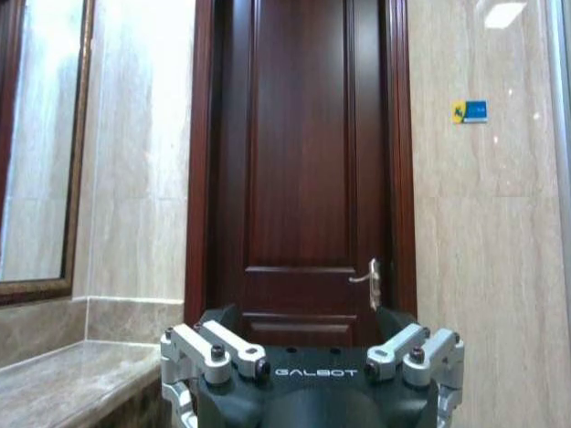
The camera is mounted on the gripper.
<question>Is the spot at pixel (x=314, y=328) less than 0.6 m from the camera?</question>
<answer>No</answer>
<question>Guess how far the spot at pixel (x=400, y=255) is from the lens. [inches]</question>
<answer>It's 41.1 in away.</answer>
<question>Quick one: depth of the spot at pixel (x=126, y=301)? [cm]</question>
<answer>It's about 111.4 cm away.</answer>
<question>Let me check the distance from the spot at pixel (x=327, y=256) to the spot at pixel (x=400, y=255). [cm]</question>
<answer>It's about 27.6 cm.</answer>
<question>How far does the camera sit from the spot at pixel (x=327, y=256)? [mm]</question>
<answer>Its depth is about 1176 mm.</answer>
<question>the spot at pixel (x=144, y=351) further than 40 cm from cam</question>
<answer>Yes</answer>
